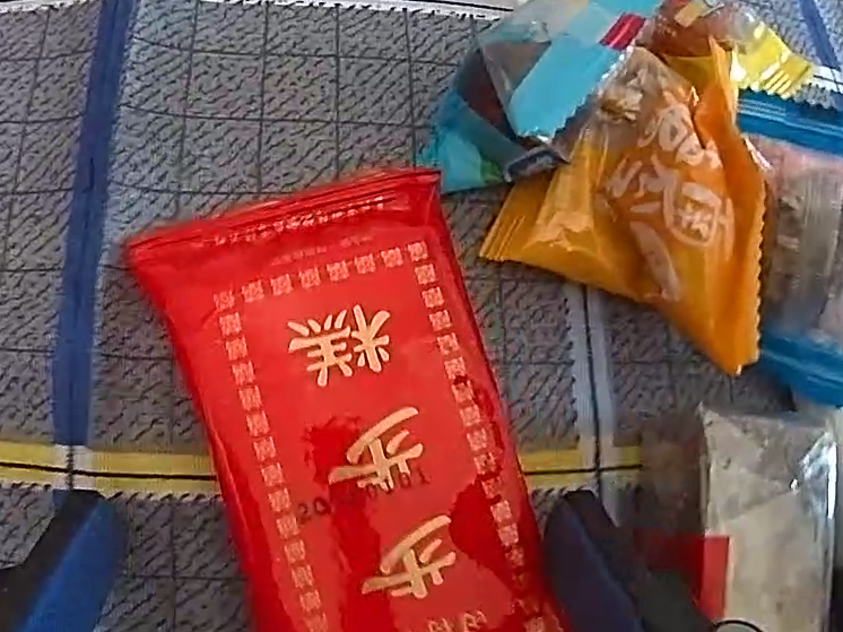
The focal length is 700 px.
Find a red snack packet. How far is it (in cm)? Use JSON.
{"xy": [321, 322], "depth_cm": 12.0}
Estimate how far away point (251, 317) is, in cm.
11.9
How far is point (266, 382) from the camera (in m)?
0.116
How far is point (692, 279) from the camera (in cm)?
11.1
